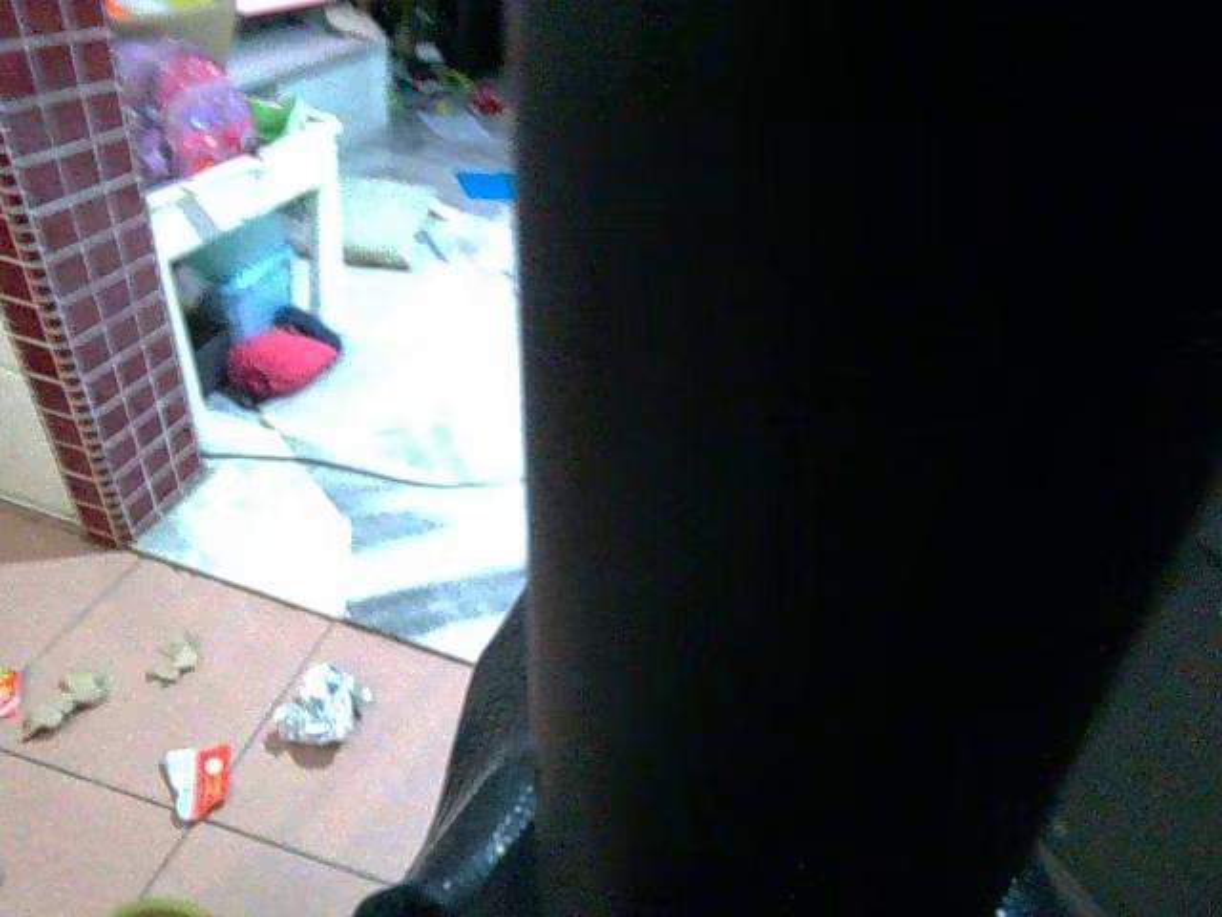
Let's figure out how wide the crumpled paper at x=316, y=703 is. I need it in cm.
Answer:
9.5 cm.
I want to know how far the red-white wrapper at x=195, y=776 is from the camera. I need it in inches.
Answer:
33.4 in.
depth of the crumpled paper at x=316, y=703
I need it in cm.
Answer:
90.3 cm.
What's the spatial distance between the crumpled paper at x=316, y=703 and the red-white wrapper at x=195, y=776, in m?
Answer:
0.139 m.
